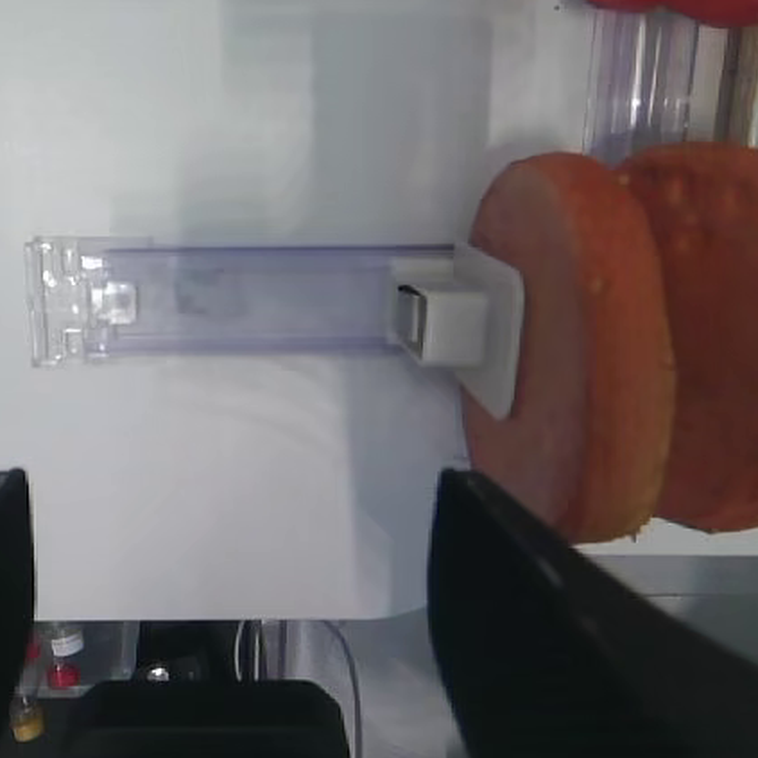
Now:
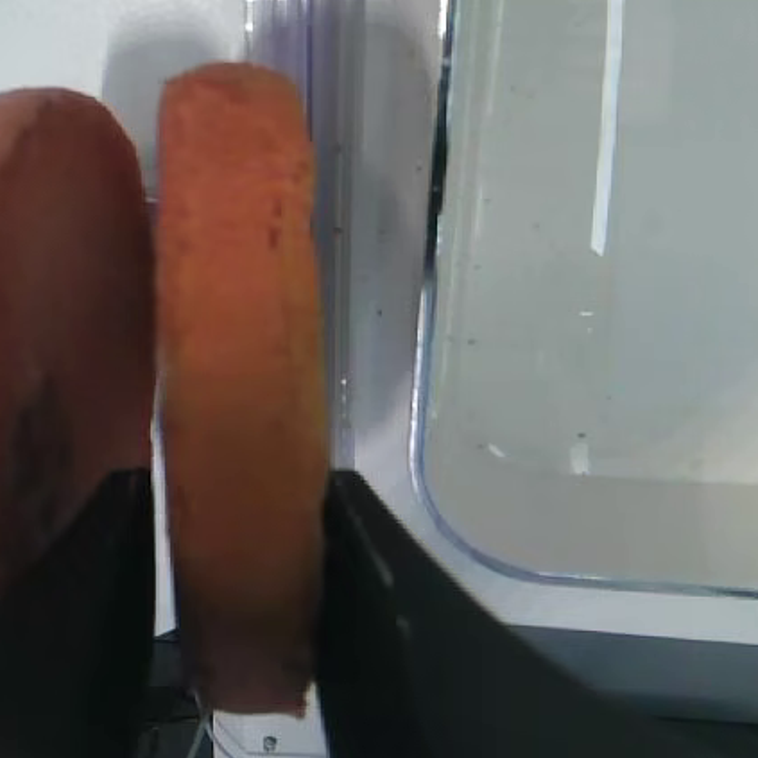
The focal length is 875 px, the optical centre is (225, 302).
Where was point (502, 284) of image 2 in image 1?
hidden
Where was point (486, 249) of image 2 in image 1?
hidden
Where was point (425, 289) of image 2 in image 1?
hidden
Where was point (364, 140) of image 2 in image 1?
hidden
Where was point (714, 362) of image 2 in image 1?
out of view
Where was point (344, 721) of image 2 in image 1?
on the gripper
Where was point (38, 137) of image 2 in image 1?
[608, 178]
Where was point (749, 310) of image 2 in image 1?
out of view
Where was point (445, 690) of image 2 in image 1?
on the gripper
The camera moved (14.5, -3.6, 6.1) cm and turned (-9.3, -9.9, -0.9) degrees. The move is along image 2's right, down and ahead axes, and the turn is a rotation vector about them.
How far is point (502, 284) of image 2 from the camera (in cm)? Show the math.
Match in image 1: hidden, so can't triangulate
Depth ≈ 17.8 cm
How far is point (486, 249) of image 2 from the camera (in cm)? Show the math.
Match in image 1: hidden, so can't triangulate
Depth ≈ 17.6 cm
